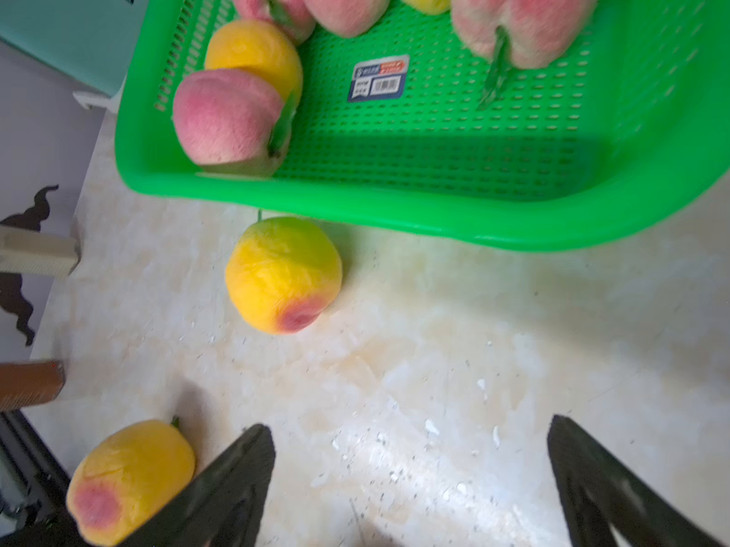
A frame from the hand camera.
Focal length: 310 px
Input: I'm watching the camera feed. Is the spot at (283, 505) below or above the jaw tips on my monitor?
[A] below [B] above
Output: A
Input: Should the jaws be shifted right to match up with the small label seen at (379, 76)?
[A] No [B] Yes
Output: A
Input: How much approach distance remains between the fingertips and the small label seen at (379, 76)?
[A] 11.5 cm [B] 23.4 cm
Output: B
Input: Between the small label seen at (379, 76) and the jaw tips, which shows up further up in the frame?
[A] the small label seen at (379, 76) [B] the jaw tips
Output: A
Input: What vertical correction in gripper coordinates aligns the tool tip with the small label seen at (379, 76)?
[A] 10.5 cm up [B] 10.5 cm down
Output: A
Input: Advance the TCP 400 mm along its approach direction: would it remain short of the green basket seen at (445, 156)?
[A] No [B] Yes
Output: A
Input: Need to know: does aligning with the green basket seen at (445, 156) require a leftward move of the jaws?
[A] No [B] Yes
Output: A
